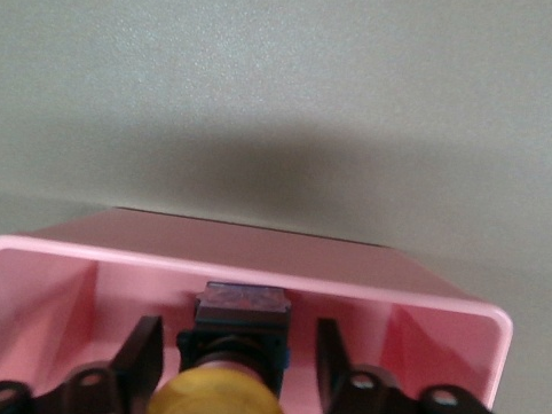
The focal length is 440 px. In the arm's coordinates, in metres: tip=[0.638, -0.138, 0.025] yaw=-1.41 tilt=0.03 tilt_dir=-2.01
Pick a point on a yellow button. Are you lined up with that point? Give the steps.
Yellow button: at (217, 408)
Spot straight below the gripper: (241, 342)
Gap right in the picture ~ -0.004 m
Gap up in the picture ~ 0.012 m (measured in the arm's xy plane; from this camera angle, the point appears below the landing spot)
Picture right, in the arm's axes = (cos(yaw), sin(yaw)) = (cos(-1.41), sin(-1.41)) = (0.160, -0.987)
Picture up, in the arm's axes = (-sin(yaw), cos(yaw)) = (0.987, 0.160)
Move = gap right * picture right + gap up * picture up = -0.004 * (0.160, -0.987) + 0.012 * (0.987, 0.160) = (0.011, 0.006) m
Target = tip + move = (0.638, -0.138) + (0.011, 0.006) = (0.649, -0.132) m
Length of the move = sqrt(0.011**2 + 0.006**2) = 0.013 m
Lined up (within 0.02 m)? 0.013 < 0.02, so yes
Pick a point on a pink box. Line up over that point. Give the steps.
Pink box: at (28, 295)
Spot straight below the gripper: (241, 342)
Gap right in the picture ~ -0.063 m
Gap up in the picture ~ 0.029 m
Picture right, in the arm's axes = (cos(yaw), sin(yaw)) = (cos(-1.41), sin(-1.41)) = (0.160, -0.987)
Picture up, in the arm's axes = (-sin(yaw), cos(yaw)) = (0.987, 0.160)
Move = gap right * picture right + gap up * picture up = -0.063 * (0.160, -0.987) + 0.029 * (0.987, 0.160) = (0.019, 0.067) m
Target = tip + move = (0.638, -0.138) + (0.019, 0.067) = (0.657, -0.071) m
Length of the move = sqrt(0.019**2 + 0.067**2) = 0.070 m
Lined up before moving (within 0.02 m)? 0.070 >= 0.02, so no
